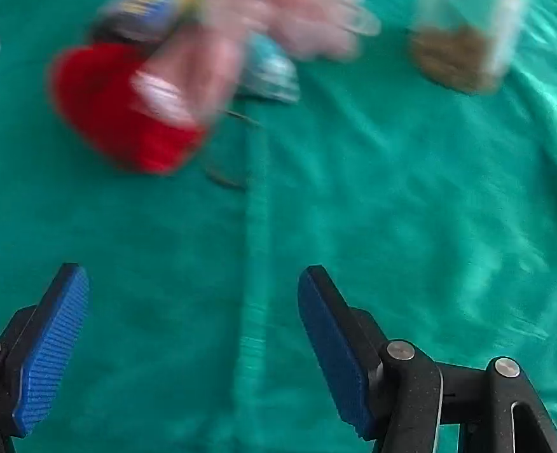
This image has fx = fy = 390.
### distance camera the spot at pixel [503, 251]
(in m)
Roughly 0.192 metres from the viewpoint.

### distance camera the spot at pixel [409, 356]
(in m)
Roughly 0.081 metres from the viewpoint.

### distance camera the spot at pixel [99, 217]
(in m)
Roughly 0.194 metres from the viewpoint.

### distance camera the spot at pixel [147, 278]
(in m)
Roughly 0.178 metres from the viewpoint.

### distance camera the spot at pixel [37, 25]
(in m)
Roughly 0.314 metres from the viewpoint.

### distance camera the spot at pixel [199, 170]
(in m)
Roughly 0.214 metres from the viewpoint.

